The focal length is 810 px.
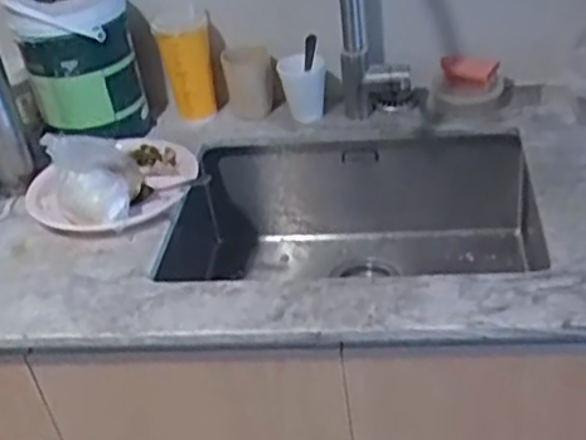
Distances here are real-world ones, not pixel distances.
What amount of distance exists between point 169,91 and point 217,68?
89 millimetres

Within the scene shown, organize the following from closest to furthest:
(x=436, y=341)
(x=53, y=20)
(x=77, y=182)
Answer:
(x=436, y=341), (x=77, y=182), (x=53, y=20)

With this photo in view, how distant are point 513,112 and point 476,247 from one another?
10.36 inches

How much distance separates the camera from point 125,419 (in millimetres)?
1061

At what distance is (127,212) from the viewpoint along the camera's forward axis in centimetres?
109.6

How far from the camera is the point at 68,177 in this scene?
1059 millimetres

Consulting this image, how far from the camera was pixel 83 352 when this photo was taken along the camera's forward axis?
3.150ft

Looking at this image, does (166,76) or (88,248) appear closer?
(88,248)

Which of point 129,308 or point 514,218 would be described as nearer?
point 129,308

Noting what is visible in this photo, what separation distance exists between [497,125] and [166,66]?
522 mm

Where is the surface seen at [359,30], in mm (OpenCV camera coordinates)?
(95, -268, 1152)

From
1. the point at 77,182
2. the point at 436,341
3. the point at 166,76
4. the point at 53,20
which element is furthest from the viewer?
the point at 166,76

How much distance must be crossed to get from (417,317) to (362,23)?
0.479 m

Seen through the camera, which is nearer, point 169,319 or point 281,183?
point 169,319

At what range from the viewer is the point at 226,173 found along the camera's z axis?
52.86 inches

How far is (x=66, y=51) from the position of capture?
117.7 centimetres

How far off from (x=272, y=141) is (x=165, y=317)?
432 millimetres

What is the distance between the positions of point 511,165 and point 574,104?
135 mm

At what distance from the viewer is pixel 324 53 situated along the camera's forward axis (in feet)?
4.112

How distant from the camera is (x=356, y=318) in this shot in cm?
91.1

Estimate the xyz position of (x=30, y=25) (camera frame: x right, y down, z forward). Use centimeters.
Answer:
(-36.8, -27.3, 116.9)

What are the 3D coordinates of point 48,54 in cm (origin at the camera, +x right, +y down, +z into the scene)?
(-35.2, -23.8, 119.5)

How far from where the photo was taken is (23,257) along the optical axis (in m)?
1.071
